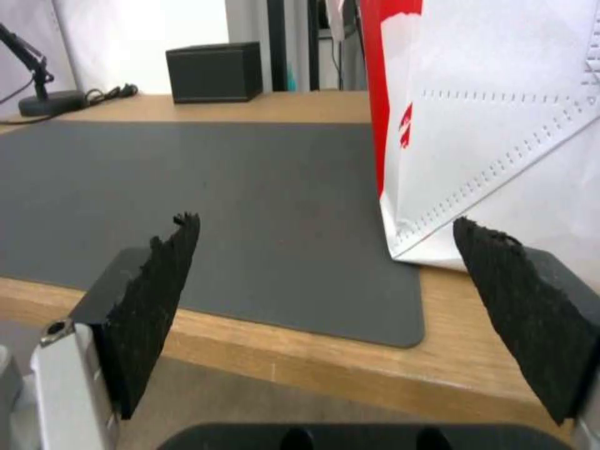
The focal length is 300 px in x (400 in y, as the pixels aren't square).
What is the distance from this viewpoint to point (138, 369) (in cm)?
8.3

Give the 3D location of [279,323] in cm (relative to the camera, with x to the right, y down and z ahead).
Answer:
(-1.5, 5.1, 21.3)

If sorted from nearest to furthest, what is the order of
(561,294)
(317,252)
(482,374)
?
1. (561,294)
2. (482,374)
3. (317,252)

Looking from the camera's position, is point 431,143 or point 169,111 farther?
point 169,111

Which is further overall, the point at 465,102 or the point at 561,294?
the point at 465,102

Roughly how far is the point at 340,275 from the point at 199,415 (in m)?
1.053

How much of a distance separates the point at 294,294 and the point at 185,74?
65.7 centimetres

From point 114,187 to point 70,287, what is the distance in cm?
16.9

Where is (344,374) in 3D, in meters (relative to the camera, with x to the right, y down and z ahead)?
(0.027, 0.069, 0.189)

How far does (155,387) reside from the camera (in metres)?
1.188

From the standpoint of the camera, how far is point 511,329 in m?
0.094

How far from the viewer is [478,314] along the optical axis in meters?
0.212

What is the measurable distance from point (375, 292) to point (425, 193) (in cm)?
6.6

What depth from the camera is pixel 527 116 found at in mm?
181

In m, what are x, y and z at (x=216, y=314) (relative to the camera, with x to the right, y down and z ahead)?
(-0.061, 0.048, 0.222)

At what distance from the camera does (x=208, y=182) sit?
0.389 meters

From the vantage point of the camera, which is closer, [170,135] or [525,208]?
[525,208]

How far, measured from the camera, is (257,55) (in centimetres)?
77.5

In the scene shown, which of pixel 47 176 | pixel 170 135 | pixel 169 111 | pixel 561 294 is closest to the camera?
pixel 561 294

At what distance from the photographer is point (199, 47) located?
0.716 meters

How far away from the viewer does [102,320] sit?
7.2 cm

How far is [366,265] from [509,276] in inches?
6.28

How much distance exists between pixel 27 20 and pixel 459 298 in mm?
1232
